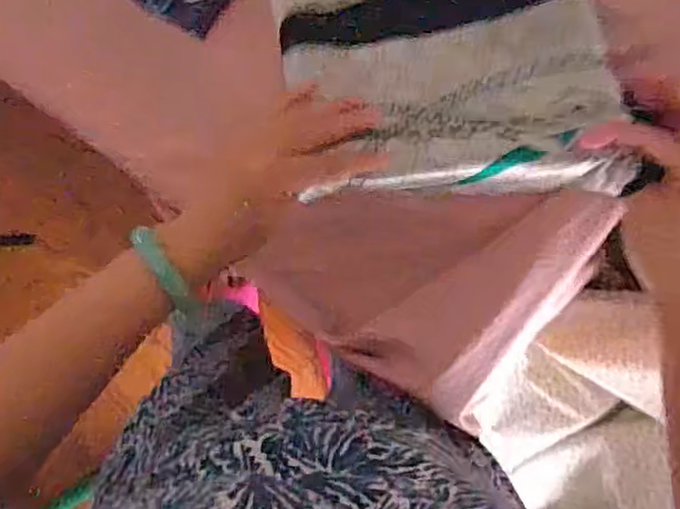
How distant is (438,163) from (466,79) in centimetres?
7.3

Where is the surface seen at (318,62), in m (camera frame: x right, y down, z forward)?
(-0.017, -0.151, 0.519)

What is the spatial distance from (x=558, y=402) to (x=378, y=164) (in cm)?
64.1

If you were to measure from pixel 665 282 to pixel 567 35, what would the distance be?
18.4cm

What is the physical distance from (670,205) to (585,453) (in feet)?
2.076

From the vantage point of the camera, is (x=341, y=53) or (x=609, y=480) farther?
(x=609, y=480)

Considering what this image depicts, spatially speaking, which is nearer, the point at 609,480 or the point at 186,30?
the point at 186,30

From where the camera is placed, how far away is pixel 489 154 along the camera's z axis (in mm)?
477

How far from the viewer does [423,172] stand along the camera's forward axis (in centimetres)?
47.8

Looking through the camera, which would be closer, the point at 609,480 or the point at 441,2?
the point at 441,2

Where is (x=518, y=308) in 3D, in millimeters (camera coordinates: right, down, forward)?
(133, 37, 536)

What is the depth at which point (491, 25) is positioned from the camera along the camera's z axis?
0.507m

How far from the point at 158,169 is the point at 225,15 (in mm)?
143

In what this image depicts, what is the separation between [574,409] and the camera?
0.974m

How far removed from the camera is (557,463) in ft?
3.362

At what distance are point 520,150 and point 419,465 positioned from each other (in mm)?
221

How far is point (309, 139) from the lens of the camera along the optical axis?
1.554 feet

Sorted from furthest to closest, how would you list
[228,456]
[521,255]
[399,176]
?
[521,255]
[399,176]
[228,456]

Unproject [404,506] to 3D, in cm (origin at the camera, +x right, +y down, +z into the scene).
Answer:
(2.9, 11.3, 33.4)

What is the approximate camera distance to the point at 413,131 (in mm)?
486

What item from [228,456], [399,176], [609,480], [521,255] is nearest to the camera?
[228,456]

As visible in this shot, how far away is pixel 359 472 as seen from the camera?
1.235 ft

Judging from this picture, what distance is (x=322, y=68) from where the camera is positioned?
1.684 feet
